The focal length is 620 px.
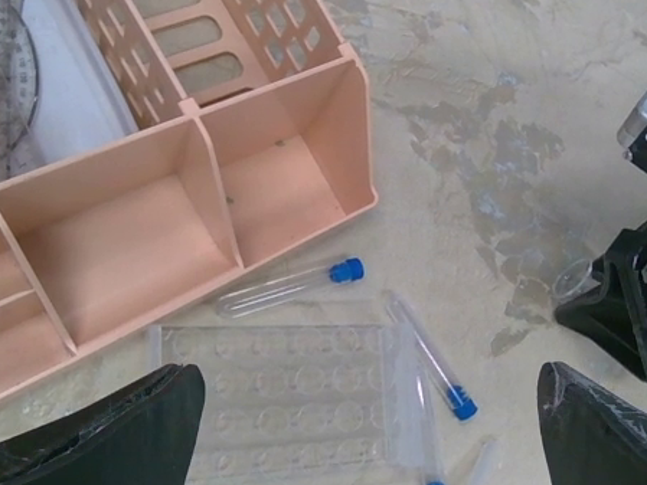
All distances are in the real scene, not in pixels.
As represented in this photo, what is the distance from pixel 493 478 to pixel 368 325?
12.0 centimetres

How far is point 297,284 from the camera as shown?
348mm

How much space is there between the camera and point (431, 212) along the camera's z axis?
0.389 m

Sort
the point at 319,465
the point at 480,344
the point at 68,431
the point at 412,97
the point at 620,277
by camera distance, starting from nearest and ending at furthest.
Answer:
the point at 68,431 < the point at 620,277 < the point at 319,465 < the point at 480,344 < the point at 412,97

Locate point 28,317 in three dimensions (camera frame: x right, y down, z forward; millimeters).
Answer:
(-129, 33, 288)

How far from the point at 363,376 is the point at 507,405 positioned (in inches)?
3.89

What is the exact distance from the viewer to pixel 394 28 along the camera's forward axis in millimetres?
416

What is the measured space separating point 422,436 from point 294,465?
7.7 centimetres

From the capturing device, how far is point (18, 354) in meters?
0.288

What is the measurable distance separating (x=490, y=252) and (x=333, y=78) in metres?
0.165

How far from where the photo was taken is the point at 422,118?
40.5cm

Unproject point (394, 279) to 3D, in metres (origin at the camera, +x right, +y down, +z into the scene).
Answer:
(0.043, 0.023, 0.369)

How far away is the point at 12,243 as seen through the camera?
0.759ft

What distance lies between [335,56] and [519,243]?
187mm

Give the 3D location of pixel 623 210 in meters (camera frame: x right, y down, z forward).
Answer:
(0.226, -0.024, 0.445)

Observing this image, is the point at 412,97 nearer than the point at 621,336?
No

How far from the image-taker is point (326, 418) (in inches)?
13.16

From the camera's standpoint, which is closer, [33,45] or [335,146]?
[33,45]

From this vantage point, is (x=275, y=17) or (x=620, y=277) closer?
(x=620, y=277)

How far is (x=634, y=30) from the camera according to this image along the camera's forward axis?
0.499 metres

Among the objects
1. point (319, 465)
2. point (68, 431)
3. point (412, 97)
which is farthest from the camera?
point (412, 97)

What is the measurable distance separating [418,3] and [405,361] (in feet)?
0.805

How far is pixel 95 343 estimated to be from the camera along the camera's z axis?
10.58 inches
